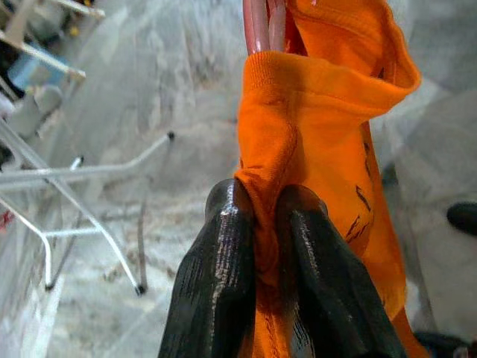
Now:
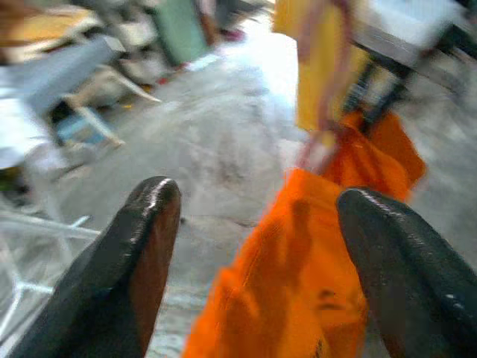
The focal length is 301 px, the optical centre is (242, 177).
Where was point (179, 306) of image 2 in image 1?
[194, 212]
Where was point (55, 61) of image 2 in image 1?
out of view
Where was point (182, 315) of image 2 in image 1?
[198, 220]
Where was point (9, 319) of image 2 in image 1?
[49, 266]
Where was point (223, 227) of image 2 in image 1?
[213, 129]
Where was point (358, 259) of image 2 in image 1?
on the gripper
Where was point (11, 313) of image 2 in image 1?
[49, 259]
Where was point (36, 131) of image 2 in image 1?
out of view
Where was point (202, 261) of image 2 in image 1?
[202, 167]
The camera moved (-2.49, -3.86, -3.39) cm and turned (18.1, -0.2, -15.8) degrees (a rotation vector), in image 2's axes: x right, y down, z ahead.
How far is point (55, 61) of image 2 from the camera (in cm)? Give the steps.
In image 1: out of view, so can't triangulate
Estimated depth ≈ 78.7 cm
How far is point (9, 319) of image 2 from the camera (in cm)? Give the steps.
In image 1: (49, 266)
Lens distortion: small
Corrected for the turn = (49, 266) rotated by (-18.1, 0.2, 15.8) degrees = (-7, 314)
Parallax in x = -7 − 9 = -16 px
Pixels from centre = -7 − 242 = -249 px
Depth = (focal length × move right − pixels from centre × move ahead) / parallax = (301 × (-2.49) − (-249) × (-3.39)) / (-16) = (-749.49 − 844.11) / (-16) = -1593.6 / (-16) = 99.6 cm
